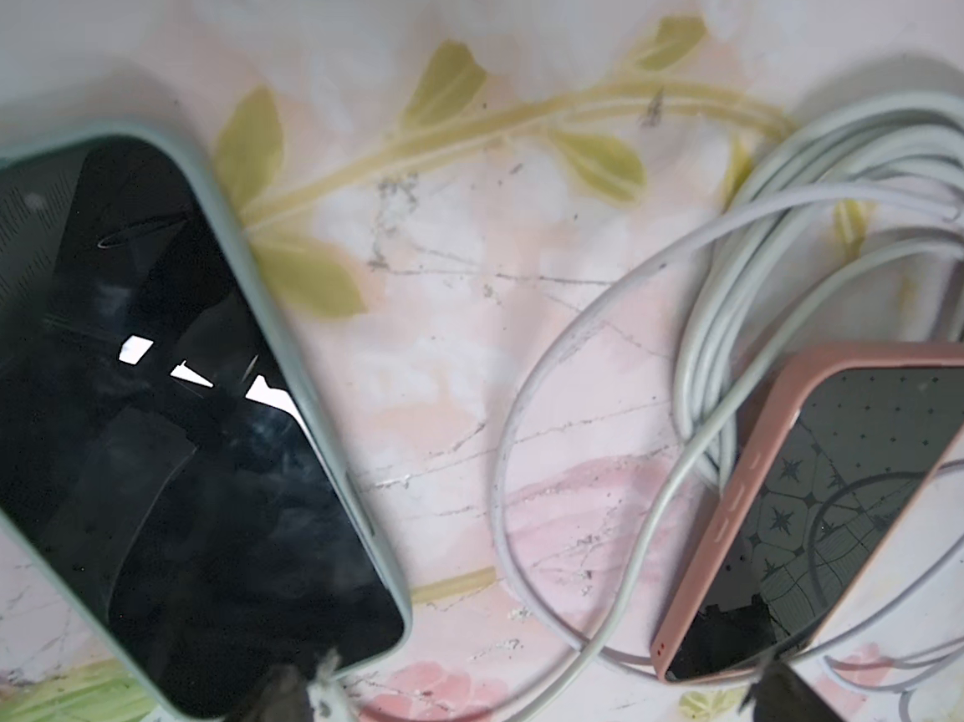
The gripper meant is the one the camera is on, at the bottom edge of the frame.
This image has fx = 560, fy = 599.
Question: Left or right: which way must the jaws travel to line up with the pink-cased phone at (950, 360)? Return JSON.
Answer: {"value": "right"}

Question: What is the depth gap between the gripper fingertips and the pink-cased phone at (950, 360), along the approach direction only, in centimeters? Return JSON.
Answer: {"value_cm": 8.3}

